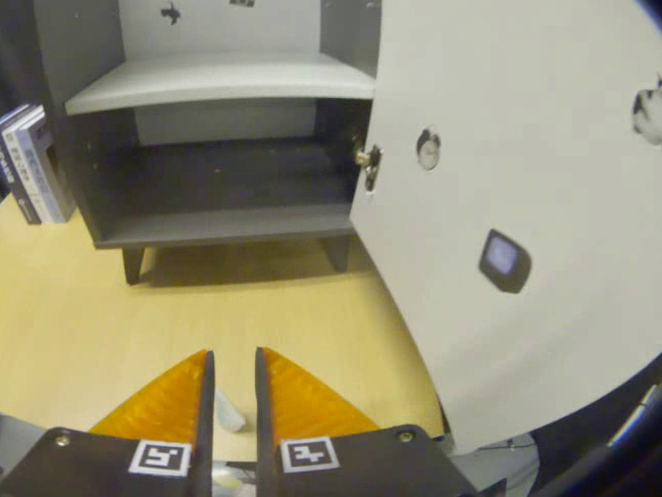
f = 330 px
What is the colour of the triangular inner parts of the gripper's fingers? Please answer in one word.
Orange
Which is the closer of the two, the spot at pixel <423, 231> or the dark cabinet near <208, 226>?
The spot at pixel <423, 231>.
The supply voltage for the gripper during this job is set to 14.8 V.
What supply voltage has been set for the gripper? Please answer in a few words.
It is 14.8 V.
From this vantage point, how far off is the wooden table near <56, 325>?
33.4 centimetres from the camera.
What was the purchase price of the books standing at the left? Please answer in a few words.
The photo cannot show that.
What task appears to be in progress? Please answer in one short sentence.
The gripper appears to be working at a small cabinet whose door is open.
